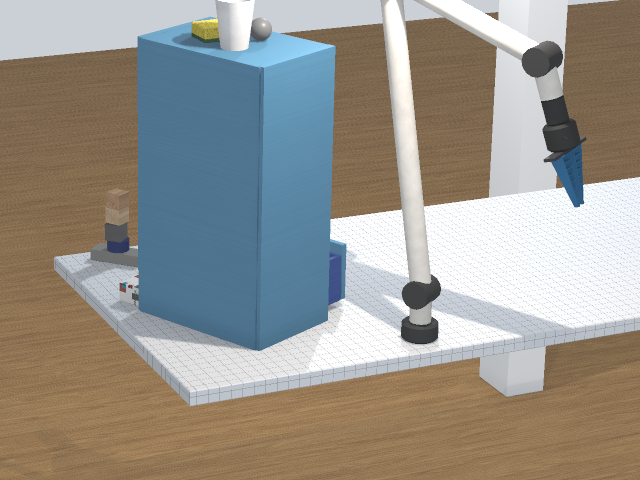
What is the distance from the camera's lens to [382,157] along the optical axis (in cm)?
787.5

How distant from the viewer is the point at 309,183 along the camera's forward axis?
13.693 ft

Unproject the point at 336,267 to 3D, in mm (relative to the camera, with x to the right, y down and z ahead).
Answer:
(32, 53, 4349)

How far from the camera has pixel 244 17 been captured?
406.4cm

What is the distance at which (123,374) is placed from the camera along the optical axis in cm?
604.2

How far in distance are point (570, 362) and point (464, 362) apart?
0.965 feet

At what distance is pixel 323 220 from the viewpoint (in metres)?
4.236

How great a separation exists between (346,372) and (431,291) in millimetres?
230

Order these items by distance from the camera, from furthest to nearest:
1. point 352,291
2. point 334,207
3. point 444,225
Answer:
1. point 334,207
2. point 444,225
3. point 352,291

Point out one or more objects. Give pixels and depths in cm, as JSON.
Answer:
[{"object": "ball", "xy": [261, 29], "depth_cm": 413.4}]

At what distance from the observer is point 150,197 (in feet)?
13.937

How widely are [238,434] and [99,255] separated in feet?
4.037

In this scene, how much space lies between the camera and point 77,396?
5.900 m

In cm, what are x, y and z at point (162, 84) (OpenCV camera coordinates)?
(-29.1, -28.7, 415.2)

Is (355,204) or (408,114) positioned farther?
(355,204)

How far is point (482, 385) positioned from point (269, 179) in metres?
2.088

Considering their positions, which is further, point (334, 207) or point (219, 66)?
point (334, 207)

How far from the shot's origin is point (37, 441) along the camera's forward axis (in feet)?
18.491
